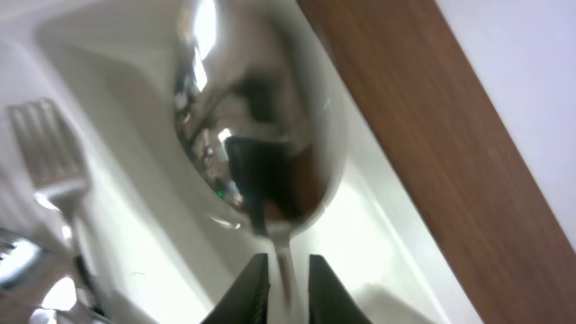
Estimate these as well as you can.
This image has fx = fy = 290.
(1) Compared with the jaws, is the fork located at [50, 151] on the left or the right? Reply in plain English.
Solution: That's left.
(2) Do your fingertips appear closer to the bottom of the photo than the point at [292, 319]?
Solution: No.
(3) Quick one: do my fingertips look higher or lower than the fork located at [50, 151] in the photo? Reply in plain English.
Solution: In the photo, the fingertips appear lower than the fork located at [50, 151].
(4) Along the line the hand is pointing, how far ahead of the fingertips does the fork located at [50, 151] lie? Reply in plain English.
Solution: 7.2 centimeters more.
